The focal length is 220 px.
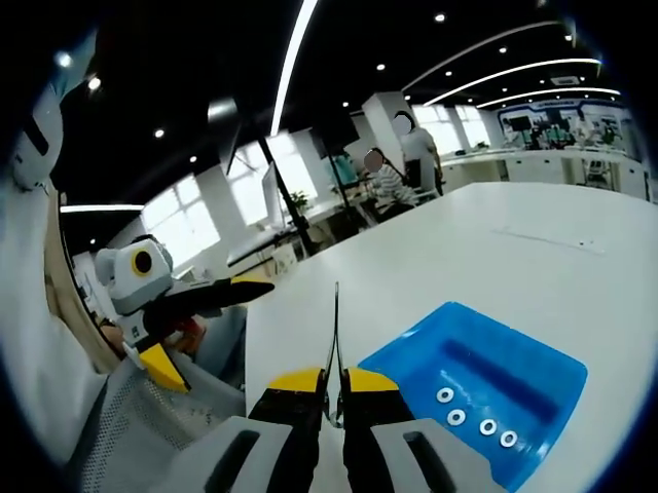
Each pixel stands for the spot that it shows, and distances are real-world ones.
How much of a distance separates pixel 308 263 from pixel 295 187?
387.9cm

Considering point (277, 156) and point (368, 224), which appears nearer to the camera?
point (368, 224)

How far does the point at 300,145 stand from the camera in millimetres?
4026

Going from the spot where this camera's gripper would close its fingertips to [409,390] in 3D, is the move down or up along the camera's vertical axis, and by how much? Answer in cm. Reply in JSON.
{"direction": "down", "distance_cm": 6.2}

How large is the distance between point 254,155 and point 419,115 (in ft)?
13.31

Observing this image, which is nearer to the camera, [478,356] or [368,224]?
[478,356]

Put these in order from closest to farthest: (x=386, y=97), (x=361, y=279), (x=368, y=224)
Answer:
1. (x=361, y=279)
2. (x=368, y=224)
3. (x=386, y=97)

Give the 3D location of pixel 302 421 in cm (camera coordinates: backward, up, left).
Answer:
(-5.5, -5.0, 0.9)

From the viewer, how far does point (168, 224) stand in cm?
349.3

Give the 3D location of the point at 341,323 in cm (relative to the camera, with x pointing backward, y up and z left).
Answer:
(-33.2, -9.5, -1.6)

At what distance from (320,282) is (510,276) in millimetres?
397

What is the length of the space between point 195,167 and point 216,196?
2.650ft

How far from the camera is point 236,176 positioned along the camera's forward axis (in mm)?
3767

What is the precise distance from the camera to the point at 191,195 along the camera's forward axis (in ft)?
11.65

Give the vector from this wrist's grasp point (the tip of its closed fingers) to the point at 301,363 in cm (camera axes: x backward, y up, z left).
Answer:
(-15.0, -7.7, 4.6)

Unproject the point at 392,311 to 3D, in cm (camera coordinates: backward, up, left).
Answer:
(-30.8, -7.2, -9.0)

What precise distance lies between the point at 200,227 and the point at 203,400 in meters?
4.41

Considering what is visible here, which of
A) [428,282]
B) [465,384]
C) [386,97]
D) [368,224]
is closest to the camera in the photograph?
[465,384]

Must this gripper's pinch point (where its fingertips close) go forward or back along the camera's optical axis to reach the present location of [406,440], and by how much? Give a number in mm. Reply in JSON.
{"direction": "back", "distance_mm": 79}

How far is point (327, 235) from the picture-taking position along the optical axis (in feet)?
9.59

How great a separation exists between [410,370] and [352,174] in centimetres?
179.0

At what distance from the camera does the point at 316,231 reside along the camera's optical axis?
9.564 feet

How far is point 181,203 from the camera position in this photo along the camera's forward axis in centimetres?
350.8

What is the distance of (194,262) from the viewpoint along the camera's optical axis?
382.9cm

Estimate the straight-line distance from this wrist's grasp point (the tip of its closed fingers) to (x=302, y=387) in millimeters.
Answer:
52

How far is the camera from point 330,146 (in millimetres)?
1676

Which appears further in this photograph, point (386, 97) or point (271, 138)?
point (271, 138)
